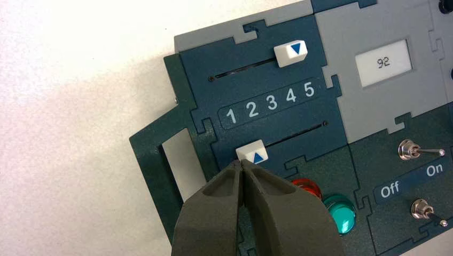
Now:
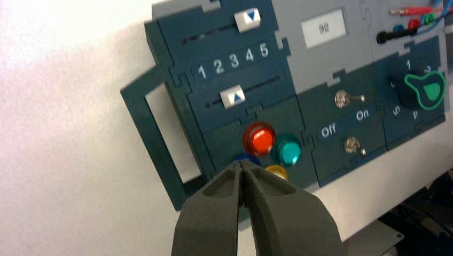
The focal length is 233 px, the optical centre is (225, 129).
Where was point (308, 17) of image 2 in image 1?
[364, 49]
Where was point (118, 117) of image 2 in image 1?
[132, 159]
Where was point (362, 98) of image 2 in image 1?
[440, 152]
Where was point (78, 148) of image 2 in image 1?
[84, 193]
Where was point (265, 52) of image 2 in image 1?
[310, 92]
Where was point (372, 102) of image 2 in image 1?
[447, 153]
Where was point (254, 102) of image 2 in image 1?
[295, 153]
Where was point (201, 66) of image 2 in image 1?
[230, 109]
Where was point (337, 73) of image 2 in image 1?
[401, 117]
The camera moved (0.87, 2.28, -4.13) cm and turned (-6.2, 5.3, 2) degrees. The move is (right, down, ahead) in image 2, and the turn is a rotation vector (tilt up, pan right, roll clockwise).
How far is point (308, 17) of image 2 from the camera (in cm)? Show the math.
In image 1: (364, 49)
Lens distortion: small
With the camera's turn undone = (364, 49) rotated by (6.2, -5.3, -2) degrees = (338, 20)
Shift in x = 338 - 308 = 30 px
Pixels from centre = 338 - 225 = 113 px
Depth = (focal length * move right - pixels from centre * move ahead) / shift = (233 * 0.87 - 113 * (-4.13)) / 30 = (202.71 - (-466.69)) / 30 = 669.4 / 30 = 22.3 cm
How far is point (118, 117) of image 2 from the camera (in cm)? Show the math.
In image 1: (132, 159)
Lens distortion: small
With the camera's turn undone = (132, 159) rotated by (6.2, -5.3, -2) degrees = (108, 138)
Shift in y = 138 - 117 = 21 px
Pixels from centre = 138 - 129 = 9 px
Depth = (focal length * move down - pixels from centre * move ahead) / shift = (233 * 2.28 - 9 * (-4.13)) / 21 = (531.24 - (-37.17)) / 21 = 568.41 / 21 = 27.1 cm
